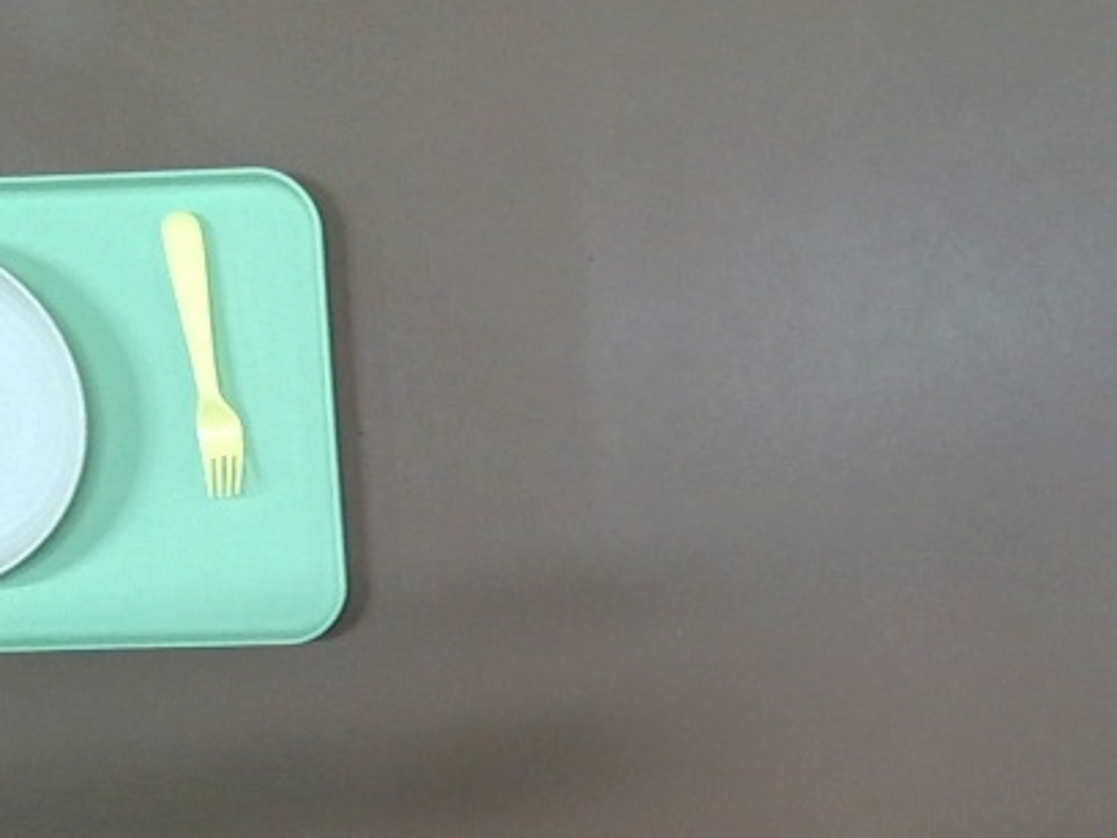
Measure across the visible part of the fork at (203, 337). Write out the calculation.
True size ~ 16.0 cm
Edge pixels: (181, 211), (231, 496)
Apparent size = sqrt((231 - 181)**2 + (496 - 211)**2) = 289 px
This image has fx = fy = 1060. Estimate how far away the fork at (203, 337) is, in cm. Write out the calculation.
Distance = focal length * true size / apparent size = 1060 * 16.0 / 289 = 58.7 cm
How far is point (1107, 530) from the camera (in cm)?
60.3
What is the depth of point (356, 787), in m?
0.628
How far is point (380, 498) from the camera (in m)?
0.607
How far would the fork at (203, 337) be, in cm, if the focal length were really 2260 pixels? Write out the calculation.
Distance = focal length * true size / apparent size = 2260 * 16.0 / 289 = 125.1 cm
